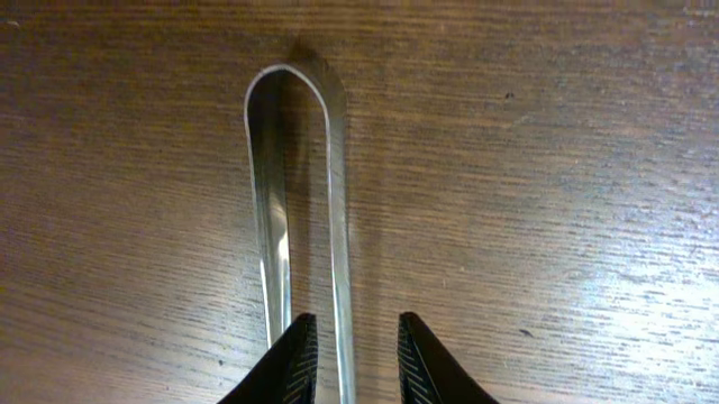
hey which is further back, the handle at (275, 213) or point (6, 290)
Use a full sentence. Of the handle at (275, 213) and point (6, 290), the one farther from the camera is point (6, 290).
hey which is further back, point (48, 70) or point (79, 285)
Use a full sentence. Of point (48, 70) and point (79, 285), the one farther from the camera is point (79, 285).
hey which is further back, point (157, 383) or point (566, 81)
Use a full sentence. Of point (157, 383) and point (566, 81), the one farther from the camera is point (157, 383).
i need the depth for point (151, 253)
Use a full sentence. The distance between the camera and point (151, 253) comes out to 13.7 centimeters.
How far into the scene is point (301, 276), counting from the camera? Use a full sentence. The camera sees point (301, 276) at a depth of 13.0 centimeters.
